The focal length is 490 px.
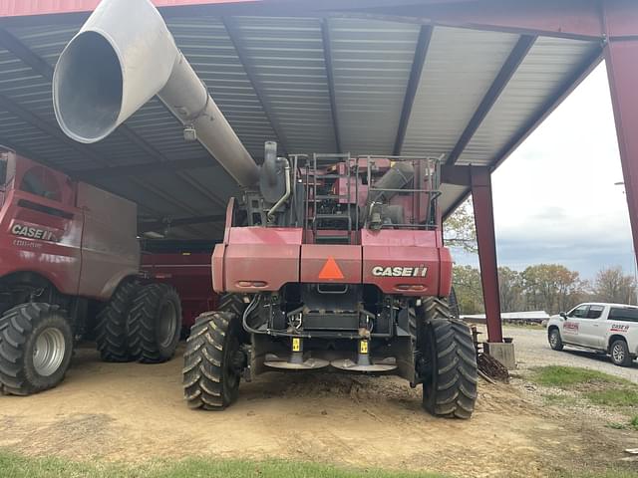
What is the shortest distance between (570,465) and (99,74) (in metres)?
5.00

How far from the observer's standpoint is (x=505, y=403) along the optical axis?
696cm

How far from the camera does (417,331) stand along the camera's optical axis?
6.53 metres

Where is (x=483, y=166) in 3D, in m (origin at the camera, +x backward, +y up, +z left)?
(-11.80, 1.76, -4.01)

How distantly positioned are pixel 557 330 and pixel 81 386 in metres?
14.8

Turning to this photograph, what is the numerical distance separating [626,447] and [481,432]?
1.38m

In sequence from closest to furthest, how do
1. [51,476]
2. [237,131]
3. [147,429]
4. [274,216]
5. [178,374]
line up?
[51,476], [147,429], [274,216], [178,374], [237,131]

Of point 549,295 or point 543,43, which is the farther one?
point 549,295

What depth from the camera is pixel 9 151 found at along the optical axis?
22.3 feet

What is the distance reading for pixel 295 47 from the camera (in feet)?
22.9

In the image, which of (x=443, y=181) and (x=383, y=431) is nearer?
(x=383, y=431)

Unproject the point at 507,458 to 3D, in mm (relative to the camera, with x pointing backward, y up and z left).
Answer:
(-4414, -1997, -1717)

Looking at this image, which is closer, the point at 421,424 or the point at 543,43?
the point at 421,424

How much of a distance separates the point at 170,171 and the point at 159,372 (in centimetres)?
584

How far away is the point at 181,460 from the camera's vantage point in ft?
13.4

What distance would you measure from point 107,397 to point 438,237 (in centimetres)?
472

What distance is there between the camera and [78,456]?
4199mm

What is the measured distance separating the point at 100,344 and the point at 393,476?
6.72m

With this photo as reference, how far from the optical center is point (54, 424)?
515cm

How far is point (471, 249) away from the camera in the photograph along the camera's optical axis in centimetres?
2967

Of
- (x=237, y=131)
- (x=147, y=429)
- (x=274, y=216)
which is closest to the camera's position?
(x=147, y=429)

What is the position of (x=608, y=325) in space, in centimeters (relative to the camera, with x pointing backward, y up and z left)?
(-1360, -241, -811)

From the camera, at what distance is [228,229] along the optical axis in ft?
18.6
